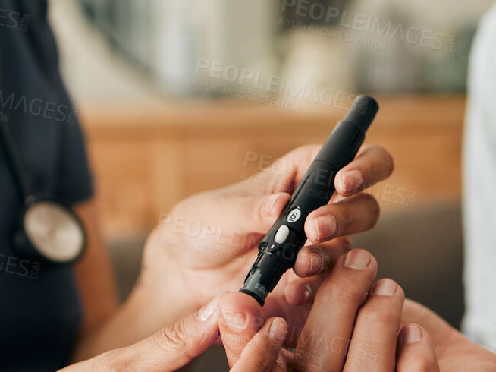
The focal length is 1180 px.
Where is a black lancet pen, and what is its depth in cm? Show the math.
Location: (307, 200)
Endpoints: (252, 294), (370, 98)
Apparent size = √((370 − 252)² + (294 − 98)²) = 229 px
Actual size ≈ 10.6 cm
Depth = focal length × actual size / apparent size = 1180 × 10.6 / 229 = 54.6 cm
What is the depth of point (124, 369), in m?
0.517
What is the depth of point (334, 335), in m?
0.546
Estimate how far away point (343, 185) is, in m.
0.545
